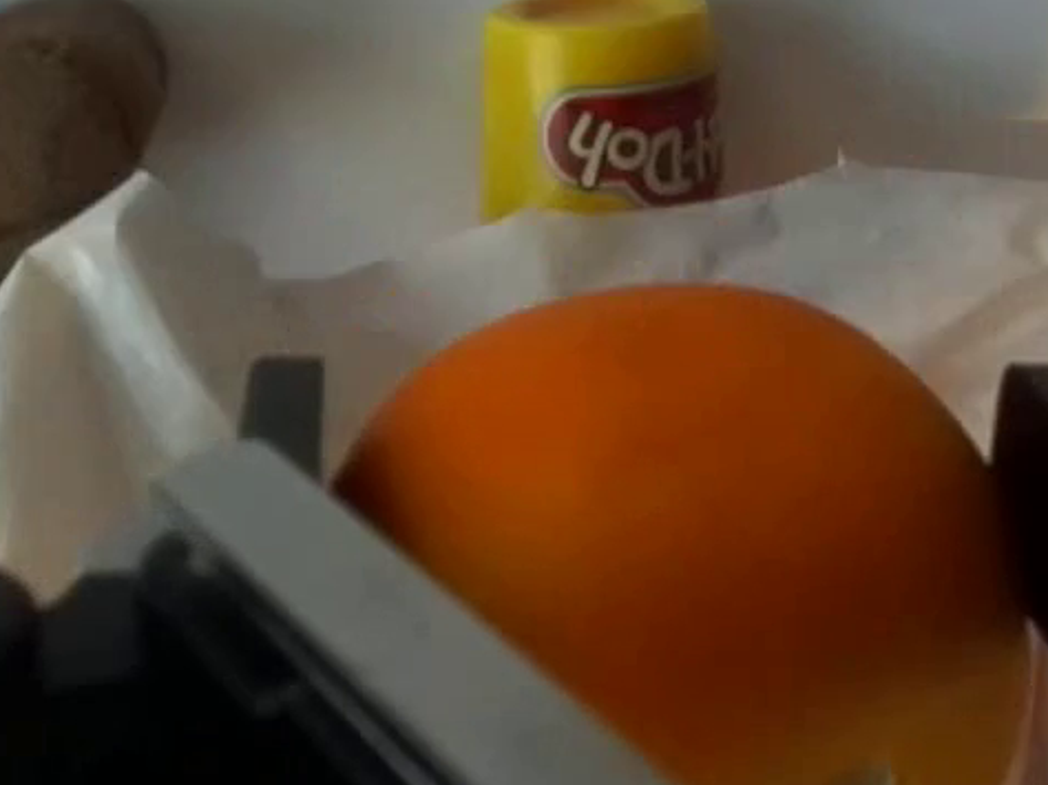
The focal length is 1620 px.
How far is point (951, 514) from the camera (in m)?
0.146
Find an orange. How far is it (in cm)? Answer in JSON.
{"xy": [693, 518], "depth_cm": 13.6}
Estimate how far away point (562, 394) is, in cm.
14.6
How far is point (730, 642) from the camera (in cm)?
13.3
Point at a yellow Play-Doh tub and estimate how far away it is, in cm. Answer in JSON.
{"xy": [604, 102], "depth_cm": 25.9}
